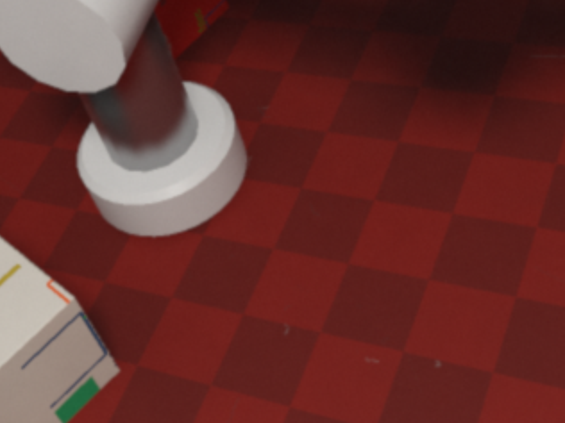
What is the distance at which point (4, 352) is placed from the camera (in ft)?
1.567

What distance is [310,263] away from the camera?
21.82 inches

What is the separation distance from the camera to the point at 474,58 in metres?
0.617

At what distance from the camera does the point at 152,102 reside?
0.537m

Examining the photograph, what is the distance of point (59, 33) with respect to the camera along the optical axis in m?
0.479

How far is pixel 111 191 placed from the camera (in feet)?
1.858

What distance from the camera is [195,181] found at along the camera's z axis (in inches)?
22.09

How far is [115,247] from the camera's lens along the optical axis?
1.930 ft
